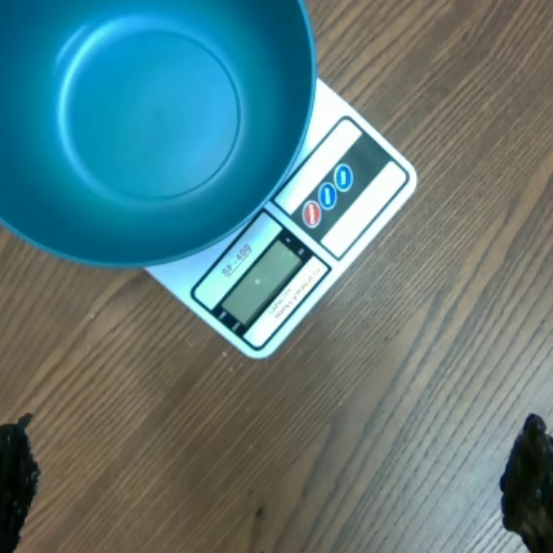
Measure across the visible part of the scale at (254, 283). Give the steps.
Real size ≈ 15.2 cm
Edge pixels: (202, 319), (374, 130)
Apparent size = √((374 - 202)² + (319 - 130)²) = 256 px
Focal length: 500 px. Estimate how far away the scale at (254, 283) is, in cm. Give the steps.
Distance = focal length · real size / apparent size = 500 · 15.2 / 256 = 29.7 cm
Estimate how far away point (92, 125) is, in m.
0.275
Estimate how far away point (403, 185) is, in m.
0.301
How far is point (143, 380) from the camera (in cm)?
31.7
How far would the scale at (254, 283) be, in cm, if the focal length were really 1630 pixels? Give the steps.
Distance = focal length · real size / apparent size = 1630 · 15.2 / 256 = 96.8 cm
